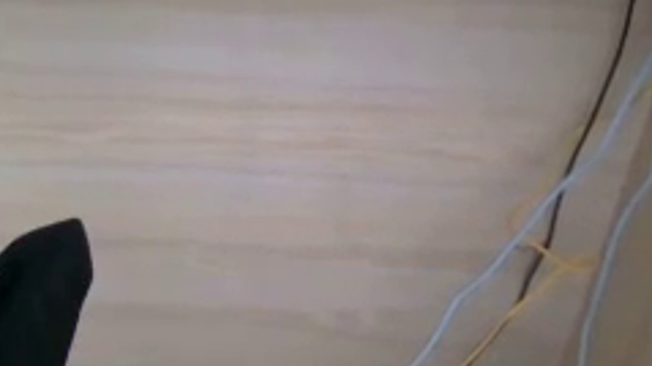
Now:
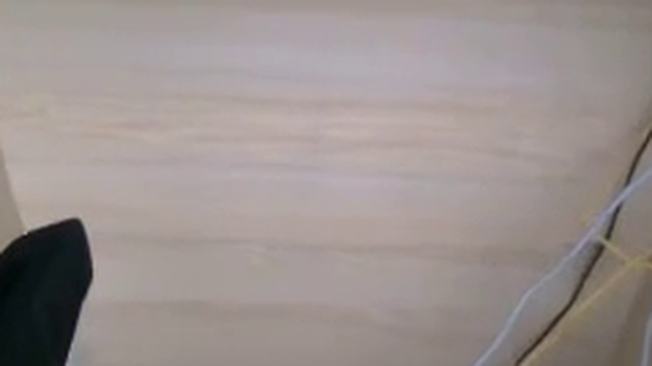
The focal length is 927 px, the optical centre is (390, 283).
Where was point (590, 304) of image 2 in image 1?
[533, 307]
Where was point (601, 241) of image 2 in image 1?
[536, 244]
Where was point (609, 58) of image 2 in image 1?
[537, 60]
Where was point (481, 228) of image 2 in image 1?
[418, 230]
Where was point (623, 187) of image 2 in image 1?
[555, 188]
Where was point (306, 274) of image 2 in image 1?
[244, 277]
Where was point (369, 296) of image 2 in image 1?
[309, 299]
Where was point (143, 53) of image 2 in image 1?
[64, 54]
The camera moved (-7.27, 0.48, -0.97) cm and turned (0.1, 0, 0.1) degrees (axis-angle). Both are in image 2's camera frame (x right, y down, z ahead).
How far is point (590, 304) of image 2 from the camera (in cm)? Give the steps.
Match in image 1: (533, 307)
Lens distortion: small
Without the rotation = (533, 307) rotated by (-0.1, 0, -0.1) degrees = (533, 308)
Parallax in x = 533 - 590 = -57 px
Pixels from centre = 533 - 390 = 143 px
Depth = (focal length * move right - pixels from centre * move ahead) / parallax = (927 * (-7.27) - 143 * (-0.97)) / (-57) = (-6739.29 - (-138.71)) / (-57) = -6600.58 / (-57) = 115.8 cm
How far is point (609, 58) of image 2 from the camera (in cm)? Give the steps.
Match in image 1: (537, 60)
Lens distortion: small
Without the rotation = (537, 60) rotated by (-0.1, 0, -0.1) degrees = (537, 61)
Parallax in x = 537 - 609 = -72 px
Pixels from centre = 537 - 390 = 147 px
Depth = (focal length * move right - pixels from centre * move ahead) / parallax = (927 * (-7.27) - 147 * (-0.97)) / (-72) = (-6739.29 - (-142.59)) / (-72) = -6596.7 / (-72) = 91.6 cm
